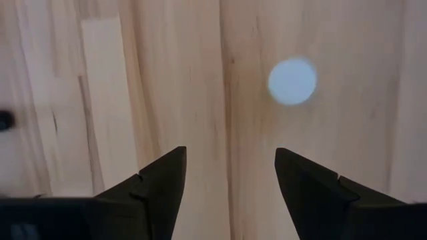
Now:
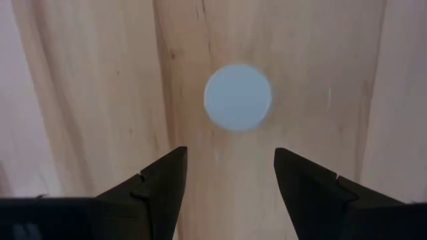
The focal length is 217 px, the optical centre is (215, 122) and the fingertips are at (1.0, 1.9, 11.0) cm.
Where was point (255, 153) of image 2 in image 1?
[297, 139]
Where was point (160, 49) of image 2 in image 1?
[223, 56]
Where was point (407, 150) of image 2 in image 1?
out of view
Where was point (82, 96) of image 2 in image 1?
[162, 94]
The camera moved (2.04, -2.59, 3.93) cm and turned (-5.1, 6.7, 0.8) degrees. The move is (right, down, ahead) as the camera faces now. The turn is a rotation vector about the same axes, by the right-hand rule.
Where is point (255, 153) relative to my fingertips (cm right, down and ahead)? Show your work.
In image 1: (297, 139)
Lens distortion: small
Corrected for the turn = (297, 139) rotated by (5.1, -6.7, -0.8) degrees = (269, 118)
Shift in y = 118 - 153 = -35 px
Pixels from centre = 118 - 122 = -4 px
Depth = (focal length * move down - pixels from centre * move ahead) / shift = (217 * (-2.59) - (-4) * 3.93) / (-35) = (-562.03 - (-15.72)) / (-35) = -546.31 / (-35) = 15.6 cm
Right of the camera = (x - centre x) * depth / focal length = (255 - 215) * 15.6 / 217 = 2.9 cm
Down from the camera = (y - centre y) * depth / focal length = (153 - 122) * 15.6 / 217 = 2.2 cm
From the fingertips = (right, down, depth) - fingertips = (2.9, 2.2, 15.6) - (1.0, 1.9, 11.0) = (1.9, 0.3, 4.6) cm
Would closing now pinch that exact spot? no
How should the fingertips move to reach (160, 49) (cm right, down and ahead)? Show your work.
In image 1: (223, 56)
Lens distortion: small
Corrected for the turn = (223, 56) rotated by (5.1, -6.7, -0.8) degrees = (196, 34)
Shift in x = 196 - 160 = 36 px
Pixels from centre = 196 - 215 = -19 px
Depth = (focal length * move right - pixels from centre * move ahead) / shift = (217 * 2.04 - (-19) * 3.93) / 36 = (442.68 - (-74.67)) / 36 = 517.35 / 36 = 14.4 cm
Right of the camera = (x - centre x) * depth / focal length = (160 - 215) * 14.4 / 217 = -3.6 cm
Down from the camera = (y - centre y) * depth / focal length = (49 - 122) * 14.4 / 217 = -4.8 cm
From the fingertips = (right, down, depth) - fingertips = (-3.6, -4.8, 14.4) - (1.0, 1.9, 11.0) = (-4.6, -6.7, 3.4) cm
Would closing now pinch that exact spot? no
